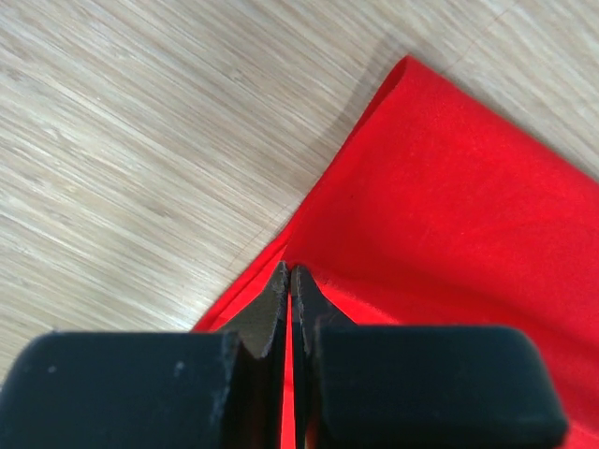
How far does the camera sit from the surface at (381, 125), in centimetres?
Roughly 17.0 centimetres
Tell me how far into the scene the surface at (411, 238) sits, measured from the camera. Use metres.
Roughly 0.204 metres
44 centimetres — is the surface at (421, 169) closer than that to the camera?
Yes
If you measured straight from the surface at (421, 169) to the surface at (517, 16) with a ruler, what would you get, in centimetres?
Roughly 7.3 centimetres
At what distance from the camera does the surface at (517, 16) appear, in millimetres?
Roughly 148 millimetres
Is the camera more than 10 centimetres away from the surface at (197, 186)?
Yes
